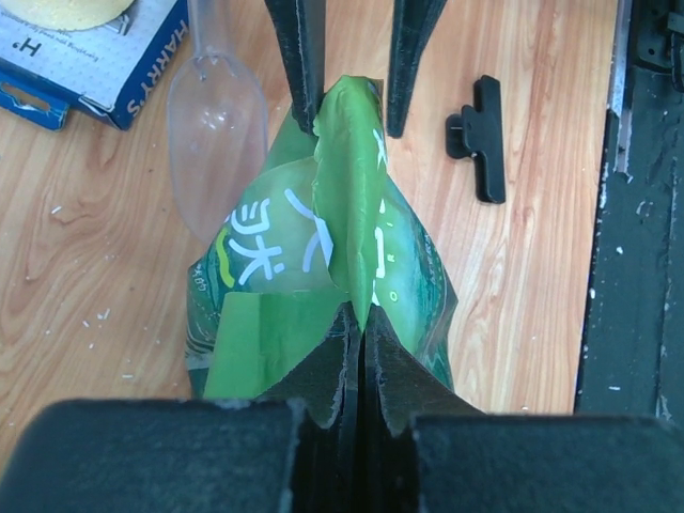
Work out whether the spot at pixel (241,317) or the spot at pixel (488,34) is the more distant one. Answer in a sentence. I think the spot at pixel (488,34).
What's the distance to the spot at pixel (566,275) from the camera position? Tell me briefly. 342 mm or so.
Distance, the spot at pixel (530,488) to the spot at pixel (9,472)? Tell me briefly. Looks like 35 mm.
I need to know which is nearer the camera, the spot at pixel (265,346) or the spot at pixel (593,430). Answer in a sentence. Pretty sure it's the spot at pixel (593,430).
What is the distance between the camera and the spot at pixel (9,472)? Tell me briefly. Close to 32 mm.
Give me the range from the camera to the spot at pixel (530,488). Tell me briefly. Around 30 mm.
